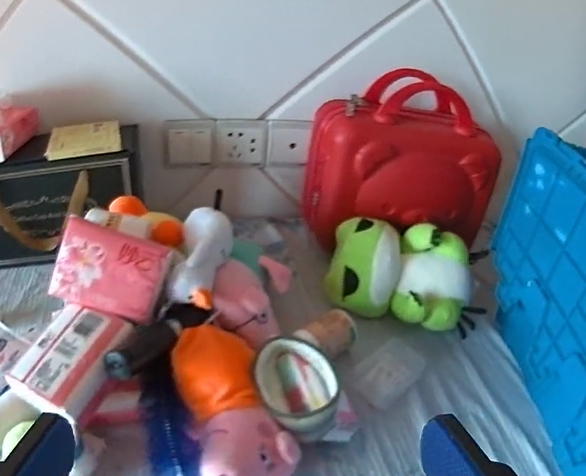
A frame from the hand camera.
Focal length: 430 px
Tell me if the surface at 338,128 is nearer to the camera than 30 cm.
no
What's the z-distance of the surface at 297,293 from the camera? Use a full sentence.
From the viewpoint of this photo, the surface at 297,293 is 62 cm away.
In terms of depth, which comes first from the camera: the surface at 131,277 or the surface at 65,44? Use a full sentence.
The surface at 131,277 and the surface at 65,44 differ in depth, and the closer of them is the surface at 131,277.
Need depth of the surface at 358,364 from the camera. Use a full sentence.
The distance from the camera to the surface at 358,364 is 52 cm.
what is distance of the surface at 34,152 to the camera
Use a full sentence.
The distance between the camera and the surface at 34,152 comes out to 53 cm.
